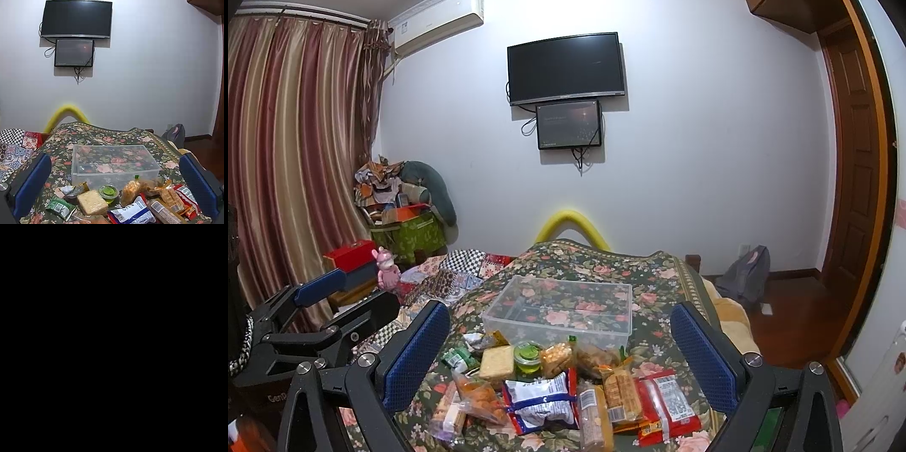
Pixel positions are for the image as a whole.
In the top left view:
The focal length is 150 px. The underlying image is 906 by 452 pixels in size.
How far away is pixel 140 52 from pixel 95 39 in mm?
530

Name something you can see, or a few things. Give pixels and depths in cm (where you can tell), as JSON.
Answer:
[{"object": "dark television", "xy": [77, 18], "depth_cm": 135.4}, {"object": "small green cup", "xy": [108, 192], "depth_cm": 35.9}, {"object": "floral bedcover", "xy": [90, 133]}, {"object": "clear plastic box", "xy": [113, 163]}, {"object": "snacks", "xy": [123, 211], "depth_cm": 28.6}, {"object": "green sachet", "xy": [59, 209], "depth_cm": 30.4}]

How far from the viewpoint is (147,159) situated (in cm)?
50.9

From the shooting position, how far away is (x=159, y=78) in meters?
1.78

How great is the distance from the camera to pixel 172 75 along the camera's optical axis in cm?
180.4

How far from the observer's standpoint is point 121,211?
290mm

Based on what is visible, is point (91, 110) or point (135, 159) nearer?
point (135, 159)

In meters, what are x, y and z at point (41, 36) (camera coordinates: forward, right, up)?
(1.336, -0.731, 0.777)

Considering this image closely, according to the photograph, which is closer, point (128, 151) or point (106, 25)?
point (128, 151)

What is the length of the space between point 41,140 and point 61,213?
81.6 centimetres

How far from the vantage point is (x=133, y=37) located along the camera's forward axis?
1595 millimetres

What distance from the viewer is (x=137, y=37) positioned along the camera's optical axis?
1602 millimetres

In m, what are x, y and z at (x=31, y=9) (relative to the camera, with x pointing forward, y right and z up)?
(1.274, -0.913, 1.145)

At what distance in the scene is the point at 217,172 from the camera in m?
1.36

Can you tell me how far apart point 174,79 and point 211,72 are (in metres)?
0.72

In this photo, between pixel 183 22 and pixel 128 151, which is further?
pixel 183 22

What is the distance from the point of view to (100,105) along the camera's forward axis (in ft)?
5.66

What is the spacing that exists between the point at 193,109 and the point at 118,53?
4.359 feet
